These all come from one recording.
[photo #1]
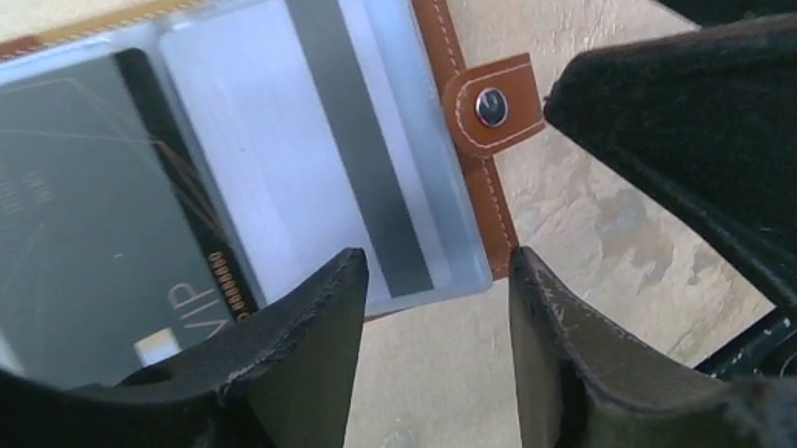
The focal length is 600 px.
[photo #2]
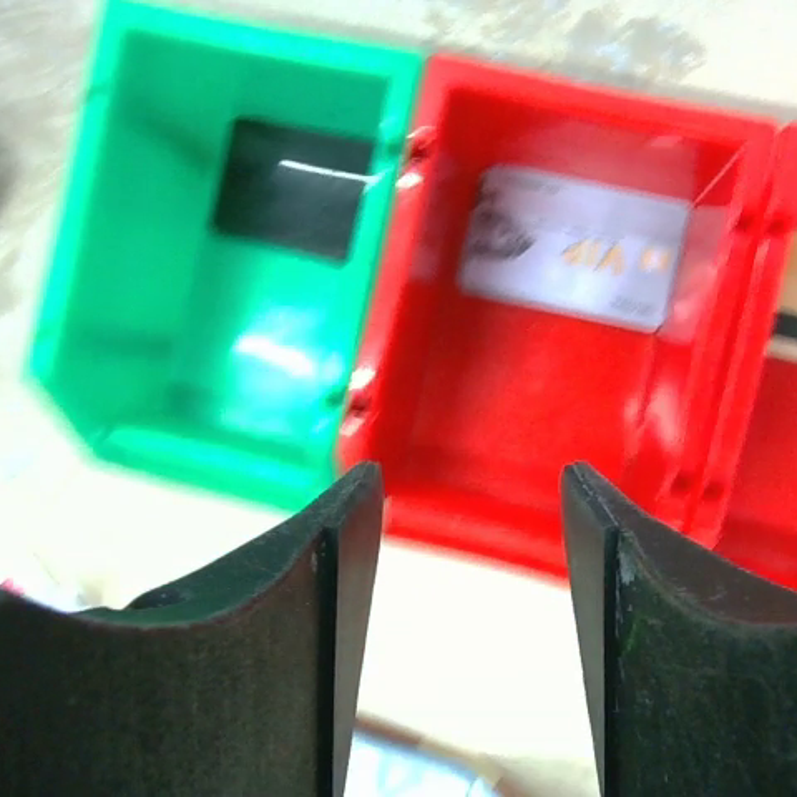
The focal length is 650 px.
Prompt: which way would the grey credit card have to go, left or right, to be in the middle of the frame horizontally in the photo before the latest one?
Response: right

